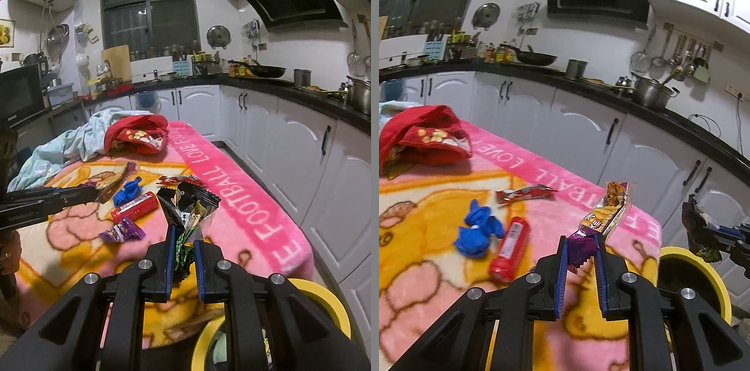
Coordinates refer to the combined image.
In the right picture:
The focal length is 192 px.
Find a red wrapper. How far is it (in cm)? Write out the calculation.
Pixel: (523, 195)
Edges: (496, 198), (555, 189)
Apparent size = sqrt((555 - 496)^2 + (198 - 189)^2) = 60 px
True size ≈ 10.3 cm
Distance from the camera = focal length * true size / apparent size = 192 * 10.3 / 60 = 33.0 cm
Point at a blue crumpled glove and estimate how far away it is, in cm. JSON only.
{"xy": [478, 229], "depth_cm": 21.2}
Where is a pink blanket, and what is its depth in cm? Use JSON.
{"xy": [424, 279], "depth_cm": 15.4}
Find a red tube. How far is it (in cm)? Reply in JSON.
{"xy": [511, 251], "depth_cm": 20.6}
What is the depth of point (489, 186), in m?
0.324
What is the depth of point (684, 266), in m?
0.419
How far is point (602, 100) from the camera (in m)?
0.765
